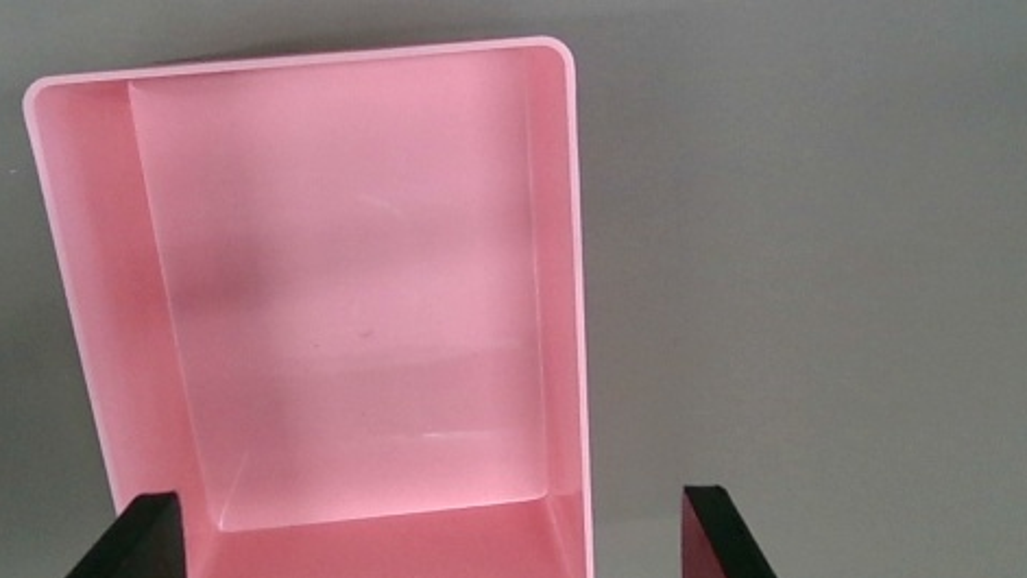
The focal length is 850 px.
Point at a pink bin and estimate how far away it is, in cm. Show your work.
Pixel: (81, 258)
Edge pixels: (86, 376), (583, 330)
Size in the image = √((583 − 86)² + (376 − 330)²) = 499 px
Physical size ≈ 24.5 cm
Distance = focal length × physical size / size in the image = 850 × 24.5 / 499 = 41.7 cm
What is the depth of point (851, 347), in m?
0.541
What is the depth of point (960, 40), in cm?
48.9
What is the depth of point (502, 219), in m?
0.498
